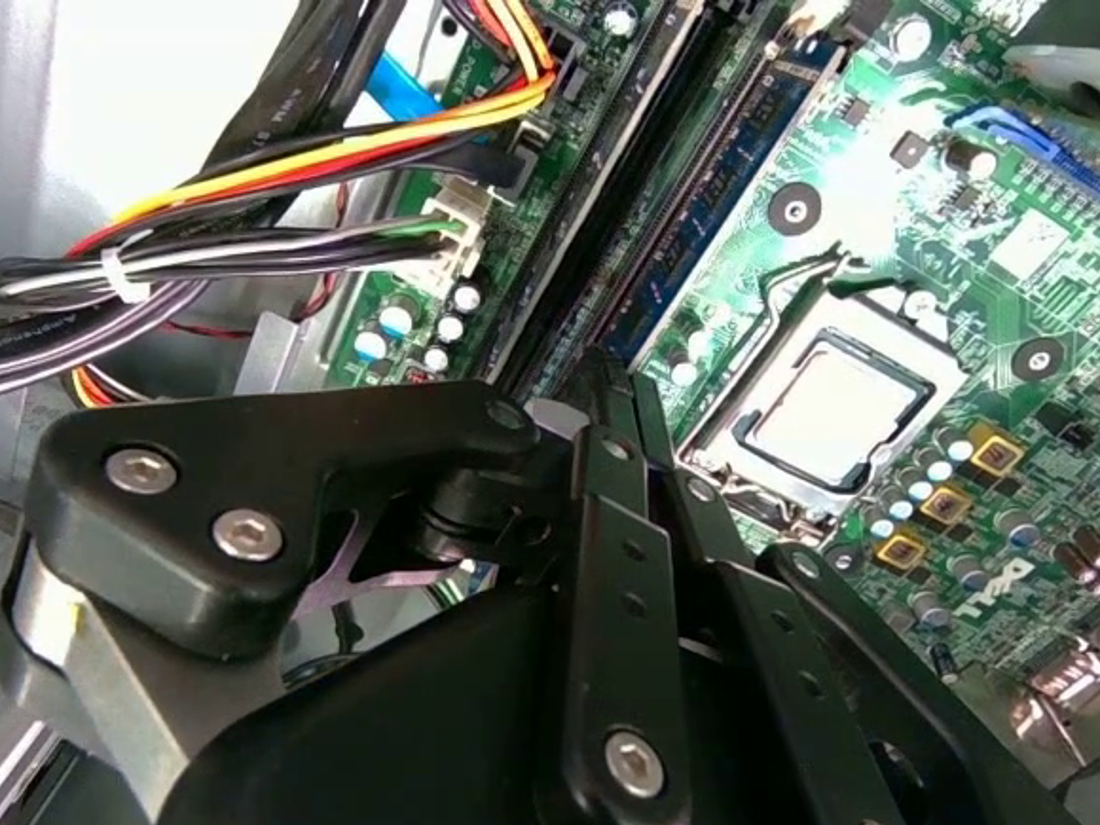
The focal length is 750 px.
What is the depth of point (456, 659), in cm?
7.7
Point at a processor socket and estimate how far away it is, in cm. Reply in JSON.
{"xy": [848, 380], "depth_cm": 18.6}
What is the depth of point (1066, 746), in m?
0.23
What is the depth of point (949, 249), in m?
0.17
